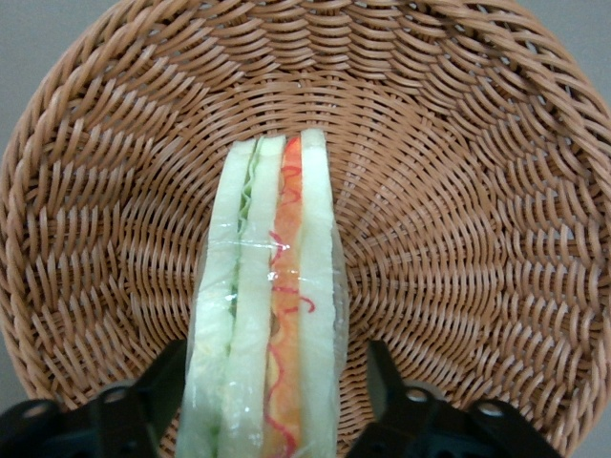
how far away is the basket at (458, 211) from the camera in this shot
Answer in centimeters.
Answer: 19.7 cm.
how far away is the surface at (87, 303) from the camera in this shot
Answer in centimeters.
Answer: 19.9 cm.
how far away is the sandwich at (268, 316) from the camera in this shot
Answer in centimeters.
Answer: 12.5 cm.
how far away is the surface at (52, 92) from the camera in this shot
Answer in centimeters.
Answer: 15.3 cm.
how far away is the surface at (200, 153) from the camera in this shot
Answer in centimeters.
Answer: 19.7 cm.
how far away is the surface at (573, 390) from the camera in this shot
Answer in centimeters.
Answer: 17.3 cm.
